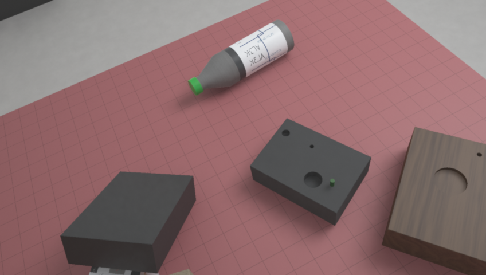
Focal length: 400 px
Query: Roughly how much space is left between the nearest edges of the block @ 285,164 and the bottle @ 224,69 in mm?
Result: 133 millimetres
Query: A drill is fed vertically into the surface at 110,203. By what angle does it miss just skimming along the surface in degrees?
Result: 60°
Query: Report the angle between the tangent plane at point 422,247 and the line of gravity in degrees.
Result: 0°
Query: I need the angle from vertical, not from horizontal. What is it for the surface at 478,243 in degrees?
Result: 90°
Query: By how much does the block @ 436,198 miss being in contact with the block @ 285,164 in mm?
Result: 44 millimetres
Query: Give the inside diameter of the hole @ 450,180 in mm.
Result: 40 millimetres
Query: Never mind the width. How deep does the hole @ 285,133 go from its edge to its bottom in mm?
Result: 8 millimetres
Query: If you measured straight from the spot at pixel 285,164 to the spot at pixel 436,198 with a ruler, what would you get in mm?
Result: 198 millimetres
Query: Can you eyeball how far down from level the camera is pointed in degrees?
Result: 54°
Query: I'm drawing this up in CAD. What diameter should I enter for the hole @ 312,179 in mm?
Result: 26 millimetres
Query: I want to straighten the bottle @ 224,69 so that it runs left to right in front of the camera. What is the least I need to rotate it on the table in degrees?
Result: 34°
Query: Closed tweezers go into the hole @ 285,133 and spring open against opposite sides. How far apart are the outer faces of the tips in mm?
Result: 13 millimetres
